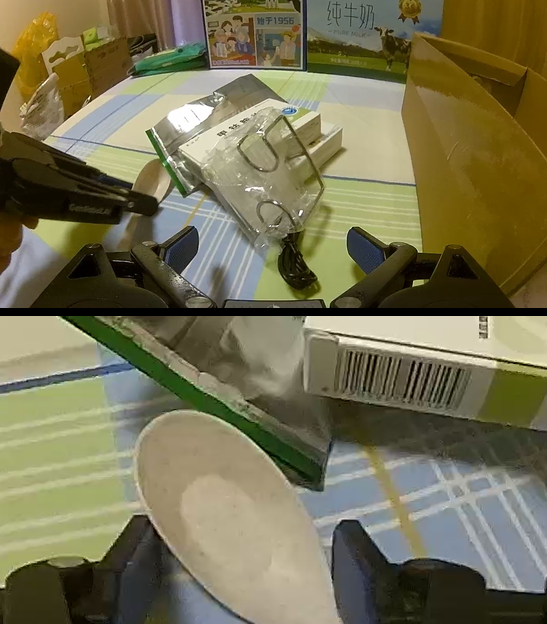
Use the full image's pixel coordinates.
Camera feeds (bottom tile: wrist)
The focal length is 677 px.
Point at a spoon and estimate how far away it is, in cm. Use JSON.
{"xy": [237, 517], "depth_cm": 16.4}
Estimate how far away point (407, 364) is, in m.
0.16
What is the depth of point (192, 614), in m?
0.16
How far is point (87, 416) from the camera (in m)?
0.20
